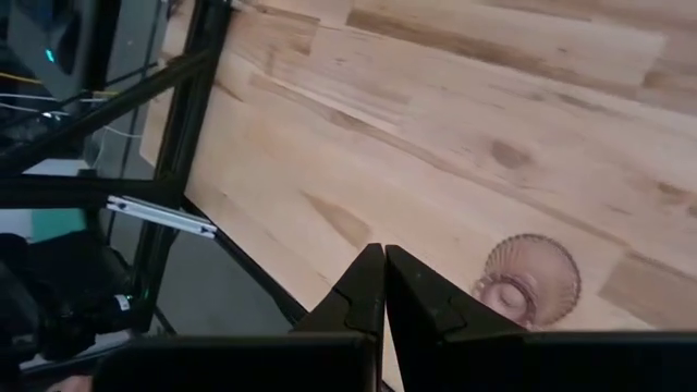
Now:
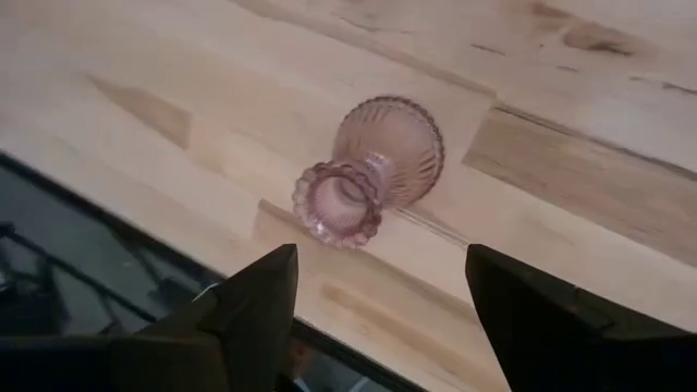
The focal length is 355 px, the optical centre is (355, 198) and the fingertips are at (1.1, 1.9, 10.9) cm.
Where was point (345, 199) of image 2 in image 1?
[502, 303]
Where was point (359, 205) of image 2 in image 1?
[513, 309]
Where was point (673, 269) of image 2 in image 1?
out of view
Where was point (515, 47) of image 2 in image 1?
[645, 212]
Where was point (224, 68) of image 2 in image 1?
[405, 199]
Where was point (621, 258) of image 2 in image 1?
out of view
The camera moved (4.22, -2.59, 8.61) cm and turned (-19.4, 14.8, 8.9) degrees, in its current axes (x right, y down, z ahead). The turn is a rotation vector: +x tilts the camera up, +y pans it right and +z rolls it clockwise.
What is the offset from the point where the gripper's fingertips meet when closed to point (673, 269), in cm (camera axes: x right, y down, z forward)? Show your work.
Same point in image 1: out of view, so can't triangulate
Estimated depth ≈ 19.7 cm
Right of the camera ≈ 17.9 cm
Down from the camera ≈ 4.0 cm
From the fingertips = (right, down, depth) - fingertips = (17.9, 4.0, 19.7) - (1.1, 1.9, 10.9) = (16.8, 2.1, 8.8) cm
Would closing now pinch that exact spot? no
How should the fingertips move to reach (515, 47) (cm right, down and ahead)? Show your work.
Same point in image 1: (645, 212)
Lens distortion: small, but there's too little parallax to triangulate reliably
Estimated depth ≈ 18.3 cm
Right of the camera ≈ 8.4 cm
Down from the camera ≈ -7.9 cm
From the fingertips = (right, down, depth) - fingertips = (8.4, -7.9, 18.3) - (1.1, 1.9, 10.9) = (7.3, -9.8, 7.4) cm
Would closing now pinch that exact spot? no
